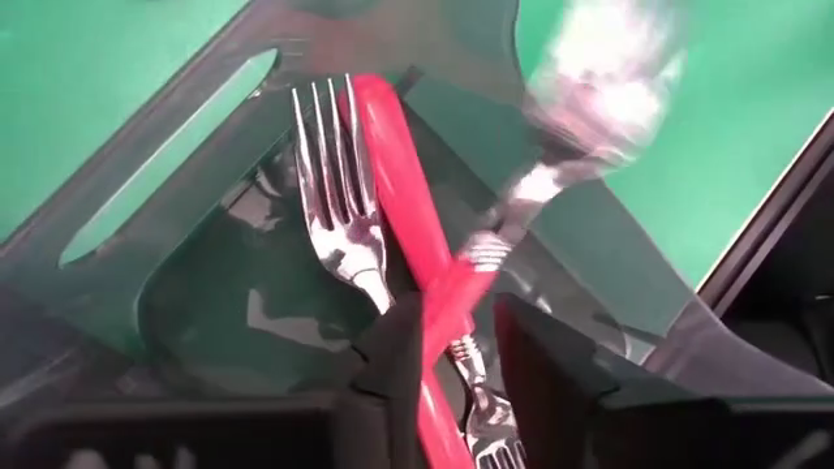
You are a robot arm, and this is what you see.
Q1. To end up at the corner container near (155, 272), should the pink-red fork near (396, 196) be nudged left or right?
A1. left

Q2. Does the pink-red fork near (396, 196) need to move down or up in the image so that it reaches the corner container near (155, 272)?
A2. down

